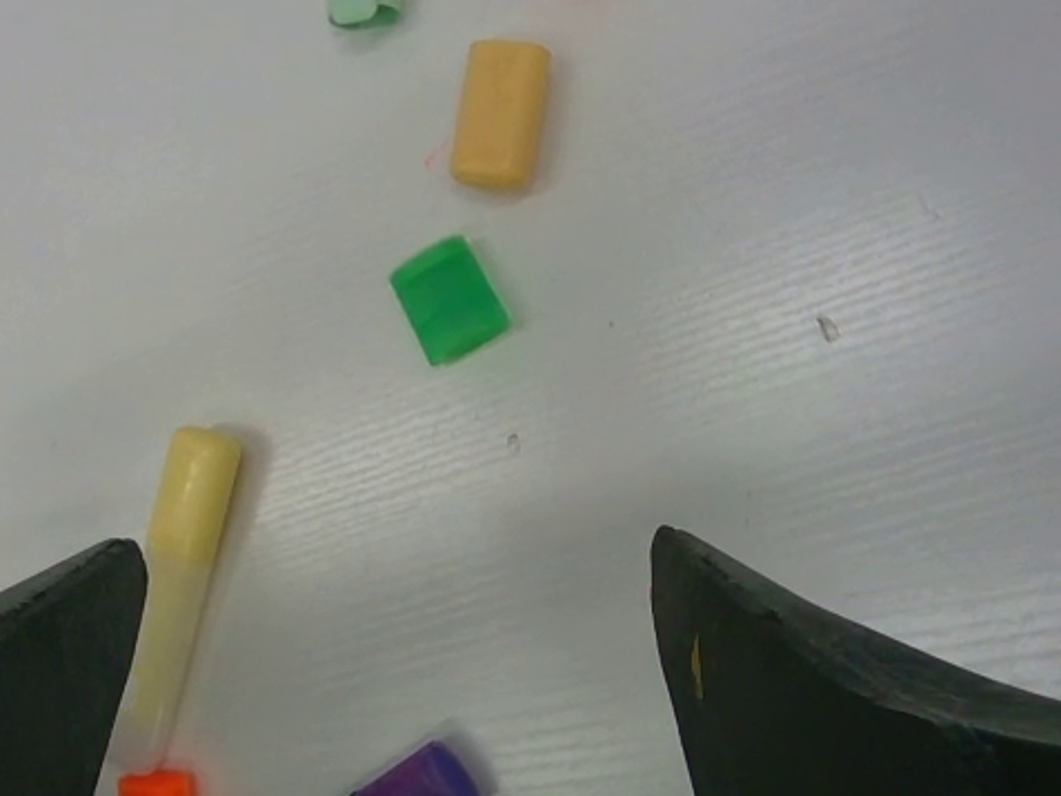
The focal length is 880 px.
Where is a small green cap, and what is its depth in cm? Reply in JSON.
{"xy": [448, 301], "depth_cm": 26.0}
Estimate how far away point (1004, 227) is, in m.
0.225
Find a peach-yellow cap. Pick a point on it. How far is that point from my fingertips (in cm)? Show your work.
Where the fingertips would meet: at (394, 556), depth ≈ 14.9 cm
Peach-yellow cap: at (501, 112), depth ≈ 24.9 cm
Ahead = object depth − fingertip depth = 24.9 − 14.9 = 10.0 cm
Right of the fingertips ≈ 2.7 cm
Down from the fingertips ≈ -11.3 cm
Straight-line distance = √(ahead² + right² + down²) = √(10.0² + 2.7² + (-11.3)²) = 15.3 cm
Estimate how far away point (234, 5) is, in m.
0.291
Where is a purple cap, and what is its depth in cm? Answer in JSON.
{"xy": [421, 788], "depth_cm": 25.6}
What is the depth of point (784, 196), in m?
0.241
